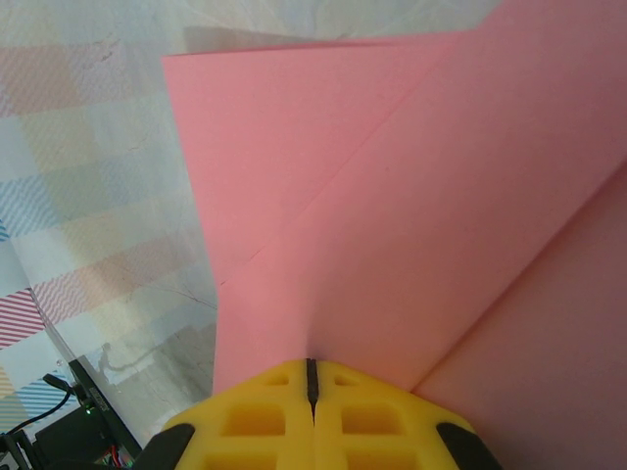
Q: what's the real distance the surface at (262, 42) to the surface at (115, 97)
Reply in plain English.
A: A string stretched from the surface at (262, 42) to the surface at (115, 97) would measure 7.4 cm.
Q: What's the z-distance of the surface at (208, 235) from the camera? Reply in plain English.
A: From the viewpoint of this photo, the surface at (208, 235) is 10.7 cm away.
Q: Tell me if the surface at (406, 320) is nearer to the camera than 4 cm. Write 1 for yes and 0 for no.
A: 0
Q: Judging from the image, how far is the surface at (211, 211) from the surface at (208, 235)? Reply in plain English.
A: The distance separating the surface at (211, 211) and the surface at (208, 235) is roughly 0.9 cm.
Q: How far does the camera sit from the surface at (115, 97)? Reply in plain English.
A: Relative to the camera, the surface at (115, 97) sits at a depth of 11.9 cm.
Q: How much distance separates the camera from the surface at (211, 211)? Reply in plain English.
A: Along the camera's viewing axis, the surface at (211, 211) is 10.2 cm out.
